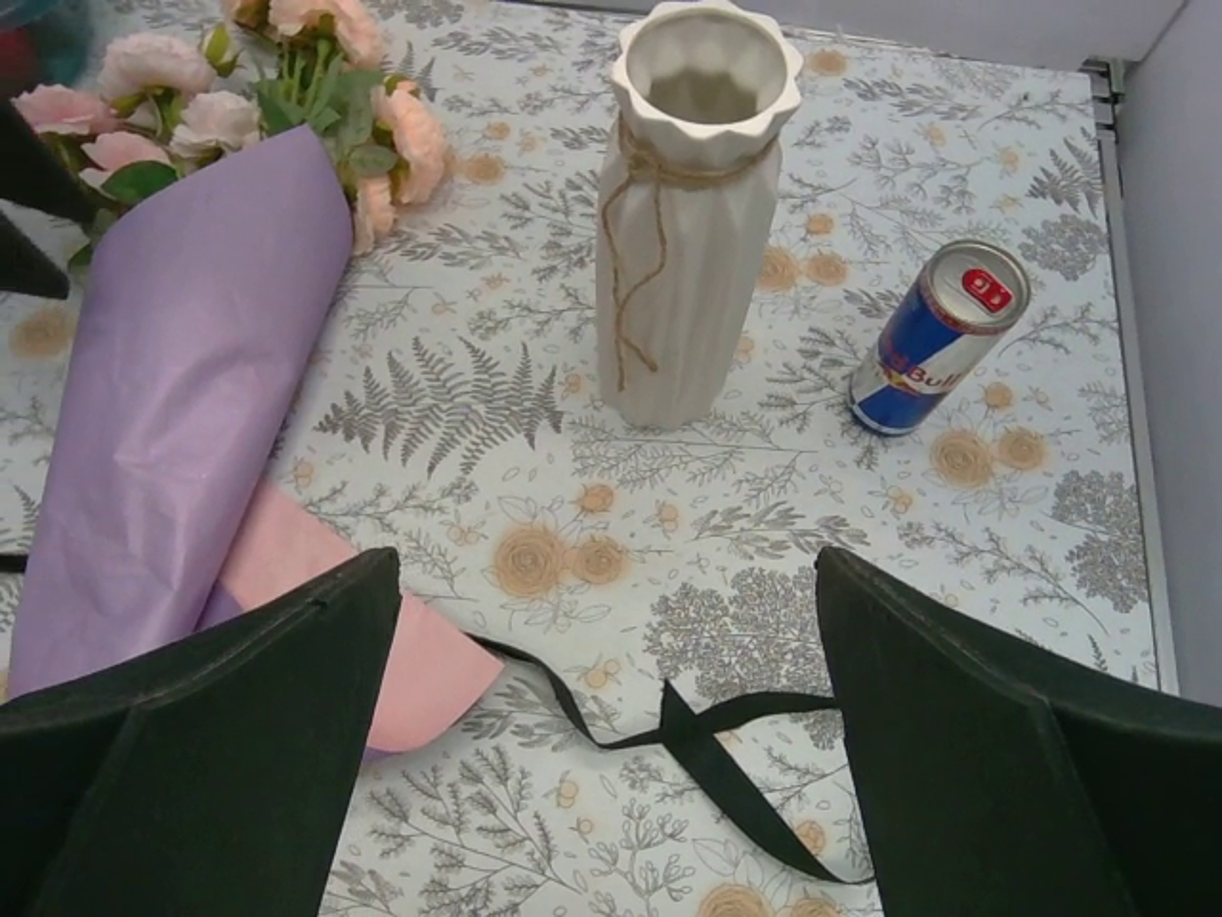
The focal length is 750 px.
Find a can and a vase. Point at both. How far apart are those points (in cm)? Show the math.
Can: at (969, 295), depth ~ 36.3 cm
Vase: at (707, 71), depth ~ 29.9 cm
Difference across the image ~ 15.5 cm
Depth difference = 36.3 - 29.9 = 6.4 cm
Distance = sqrt(difference across the image**2 + depth difference**2) = sqrt(15.5**2 + 6.4**2) = 16.8 cm
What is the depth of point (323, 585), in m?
0.117
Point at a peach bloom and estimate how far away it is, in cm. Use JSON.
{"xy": [142, 62], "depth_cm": 48.4}
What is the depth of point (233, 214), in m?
0.433
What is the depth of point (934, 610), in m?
0.106
